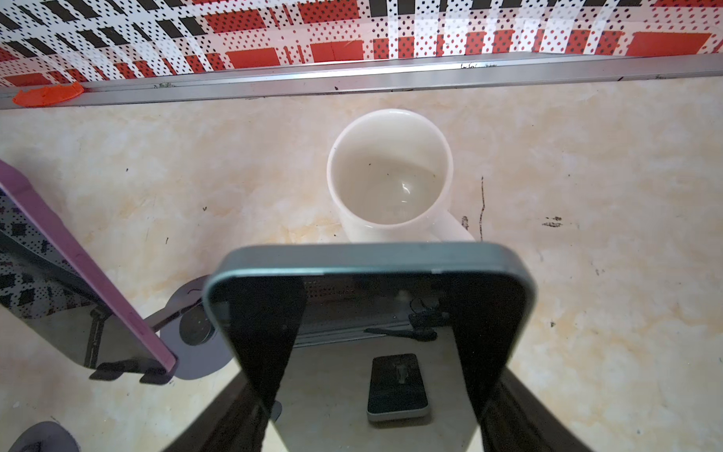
Please compute the straight-line distance between the spot at pixel 473,133 and the spot at pixel 92,107.
a) 18.7 inches
b) 10.9 inches

a)

Which is more close to camera, the spot at pixel 92,107 or the spot at pixel 175,233?
a) the spot at pixel 92,107
b) the spot at pixel 175,233

b)

Depth to the spot at pixel 493,161, please.
a) 2.5 inches
b) 9.7 inches
c) 6.2 inches
d) 3.9 inches

b)

Does the spot at pixel 221,365 or the spot at pixel 332,164 sit farther from the camera?
a) the spot at pixel 332,164
b) the spot at pixel 221,365

b)

Say the depth of the spot at pixel 473,133.
a) 15.4 inches
b) 4.5 inches
c) 10.2 inches
d) 6.7 inches

c)

Need depth of the spot at pixel 548,95 from the camera.
a) 4.7 inches
b) 2.2 inches
c) 10.1 inches

c)

